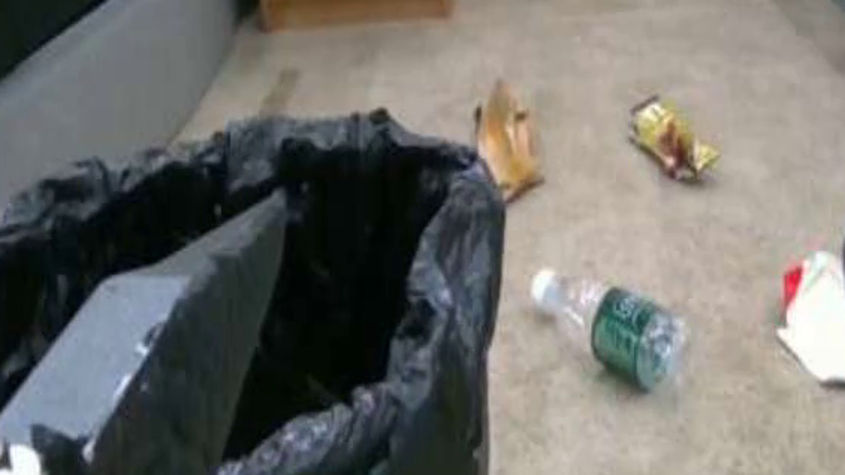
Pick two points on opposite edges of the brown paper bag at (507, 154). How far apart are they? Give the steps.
Physical size ~ 16.2 cm
Edge pixels: (495, 81), (515, 199)
Size in pixels = sqrt((515 - 495)**2 + (199 - 81)**2) = 120 px
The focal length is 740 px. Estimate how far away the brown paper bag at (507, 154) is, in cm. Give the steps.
Depth = focal length * physical size / size in pixels = 740 * 16.2 / 120 = 99.9 cm
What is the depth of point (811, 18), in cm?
145.1
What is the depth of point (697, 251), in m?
0.867
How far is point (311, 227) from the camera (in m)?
0.449
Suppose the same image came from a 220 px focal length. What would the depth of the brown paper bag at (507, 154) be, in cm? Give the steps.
Depth = focal length * physical size / size in pixels = 220 * 16.2 / 120 = 29.7 cm
